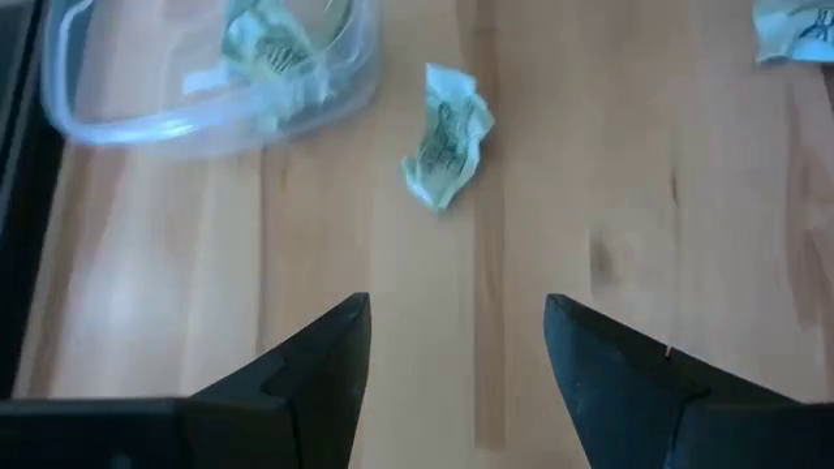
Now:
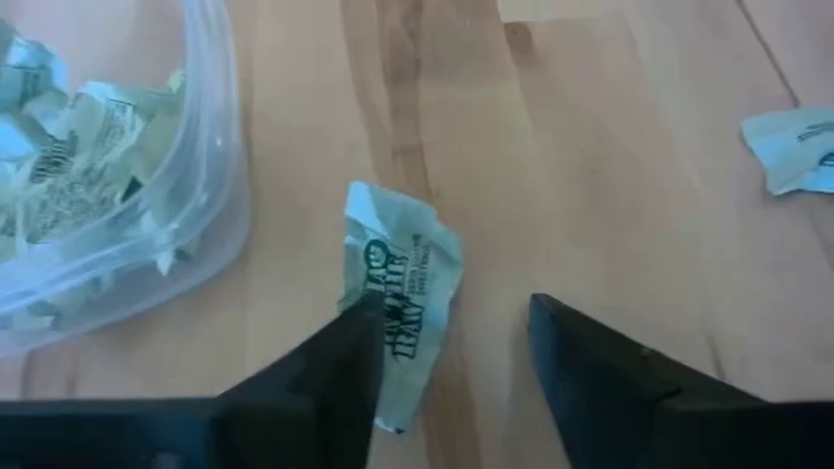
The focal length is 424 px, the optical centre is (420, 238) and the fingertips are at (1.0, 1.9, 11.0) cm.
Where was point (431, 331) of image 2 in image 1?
[471, 160]
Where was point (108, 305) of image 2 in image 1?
[301, 119]
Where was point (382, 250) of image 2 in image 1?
[447, 109]
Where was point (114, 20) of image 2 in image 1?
out of view
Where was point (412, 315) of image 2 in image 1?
[460, 150]
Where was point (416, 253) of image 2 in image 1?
[464, 112]
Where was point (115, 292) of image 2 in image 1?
[304, 110]
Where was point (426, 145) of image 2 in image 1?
[497, 27]
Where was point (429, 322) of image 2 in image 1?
[469, 155]
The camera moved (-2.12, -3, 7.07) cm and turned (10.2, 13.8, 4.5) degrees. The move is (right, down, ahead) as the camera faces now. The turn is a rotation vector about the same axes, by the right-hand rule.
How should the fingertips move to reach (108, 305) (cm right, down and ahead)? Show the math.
Same point in image 1: (301, 119)
Lens distortion: small
Without the rotation = (301, 119) rotated by (-10.2, -13.8, -4.5) degrees = (180, 204)
Shift in y = 204 - 305 = -101 px
Pixels from centre = 204 - 238 = -34 px
Depth = (focal length * move down - pixels from centre * move ahead) / shift = (424 * (-3) - (-34) * 7.07) / (-101) = (-1272 - (-240.38)) / (-101) = -1031.62 / (-101) = 10.2 cm
Right of the camera = (x - centre x) * depth / focal length = (108 - 420) * 10.2 / 424 = -7.5 cm
Down from the camera = (y - centre y) * depth / focal length = (305 - 238) * 10.2 / 424 = 1.6 cm
Offset = (right, down, depth) - fingertips = (-7.5, 1.6, 10.2) - (1.0, 1.9, 11.0) = (-8.5, -0.3, -0.8) cm
Would closing now pinch that exact spot? no
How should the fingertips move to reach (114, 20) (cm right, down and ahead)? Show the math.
Same point in image 1: out of view, so can't triangulate
Depth by eye ~ 15.1 cm
Right of the camera ~ -11.1 cm
Down from the camera ~ -7.9 cm
Offset = (right, down, depth) - fingertips = (-11.1, -7.9, 15.1) - (1.0, 1.9, 11.0) = (-12.1, -9.8, 4.1) cm
Would closing now pinch that exact spot? no
